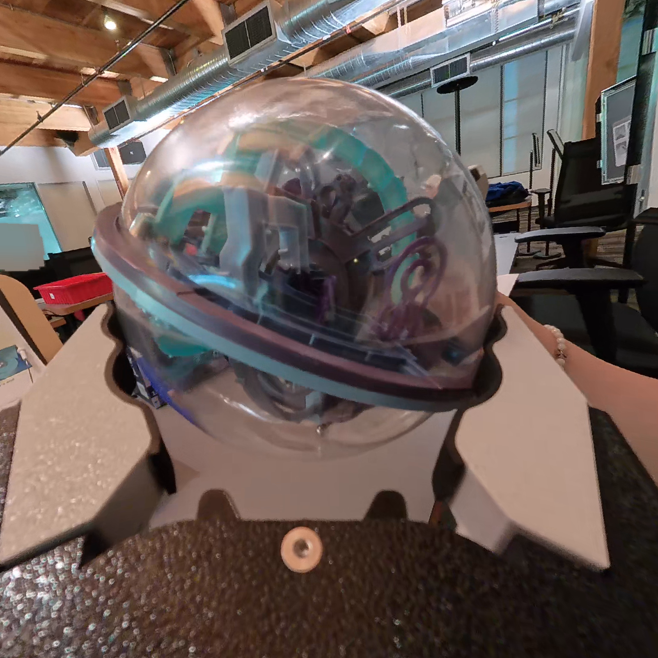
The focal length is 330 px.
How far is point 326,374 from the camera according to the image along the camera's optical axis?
85mm

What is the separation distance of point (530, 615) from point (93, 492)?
0.07m

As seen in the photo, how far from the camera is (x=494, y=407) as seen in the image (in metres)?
0.08

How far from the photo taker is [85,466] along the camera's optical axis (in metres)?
0.06

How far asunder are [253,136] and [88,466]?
0.10 meters

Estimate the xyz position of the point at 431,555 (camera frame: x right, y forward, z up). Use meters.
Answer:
(0.015, 0.051, -0.034)

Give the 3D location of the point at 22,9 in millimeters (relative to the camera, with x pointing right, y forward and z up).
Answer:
(-3205, 3136, 3335)

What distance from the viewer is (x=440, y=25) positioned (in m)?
4.51

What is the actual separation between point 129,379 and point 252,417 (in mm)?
39

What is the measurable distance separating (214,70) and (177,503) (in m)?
4.79

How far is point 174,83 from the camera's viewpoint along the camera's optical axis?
158.76 inches

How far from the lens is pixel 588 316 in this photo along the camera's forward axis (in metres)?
0.79

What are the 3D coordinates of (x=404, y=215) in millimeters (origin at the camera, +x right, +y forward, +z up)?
(23, 104, 35)

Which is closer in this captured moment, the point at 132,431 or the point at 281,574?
the point at 281,574

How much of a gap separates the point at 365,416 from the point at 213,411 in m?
0.05

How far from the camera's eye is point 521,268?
345.5 centimetres

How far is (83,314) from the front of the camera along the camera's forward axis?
2170 mm

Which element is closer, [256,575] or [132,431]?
[256,575]

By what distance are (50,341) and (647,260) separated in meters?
1.41

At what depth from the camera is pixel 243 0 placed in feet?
12.61
